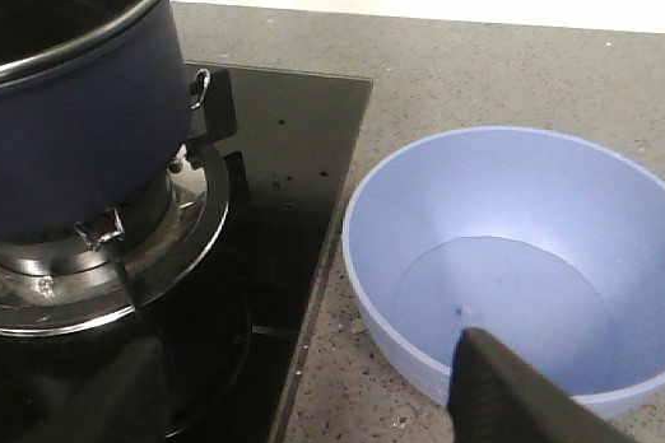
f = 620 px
Q1. To grab the lid at pixel <4, 1>, should the gripper head left or right in the camera's view?
A1. Left.

Q2. Would a gripper nudging the lid at pixel <4, 1> straight to the image's vertical midline push it left or right?
A2. Right.

